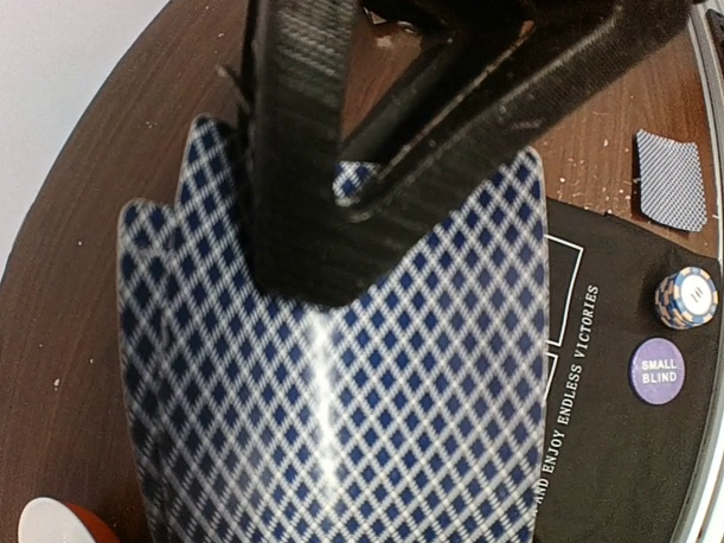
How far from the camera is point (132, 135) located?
0.365 meters

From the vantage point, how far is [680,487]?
0.618 feet

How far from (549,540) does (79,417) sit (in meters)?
0.384

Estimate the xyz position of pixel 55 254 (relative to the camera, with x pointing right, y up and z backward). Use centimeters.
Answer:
(-32.4, 2.2, -33.6)

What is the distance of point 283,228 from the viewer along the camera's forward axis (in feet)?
0.156

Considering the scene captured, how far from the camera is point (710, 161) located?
26.2 cm

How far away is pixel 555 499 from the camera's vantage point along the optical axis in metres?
0.207

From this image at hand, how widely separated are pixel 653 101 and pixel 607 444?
1.029 feet

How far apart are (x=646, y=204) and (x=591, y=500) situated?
0.224 meters

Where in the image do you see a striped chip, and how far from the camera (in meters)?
(687, 298), 0.204 meters

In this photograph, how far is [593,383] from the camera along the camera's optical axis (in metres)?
0.226

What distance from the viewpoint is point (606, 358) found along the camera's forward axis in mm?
229

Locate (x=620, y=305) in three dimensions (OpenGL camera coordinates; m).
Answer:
(0.181, -0.022, -0.238)

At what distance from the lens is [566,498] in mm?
206

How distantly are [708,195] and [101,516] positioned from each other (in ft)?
1.958

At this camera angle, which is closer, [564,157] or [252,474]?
[252,474]

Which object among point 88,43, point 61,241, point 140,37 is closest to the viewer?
point 61,241

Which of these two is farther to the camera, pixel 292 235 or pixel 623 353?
pixel 623 353

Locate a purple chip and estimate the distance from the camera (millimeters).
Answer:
(658, 370), 217 millimeters
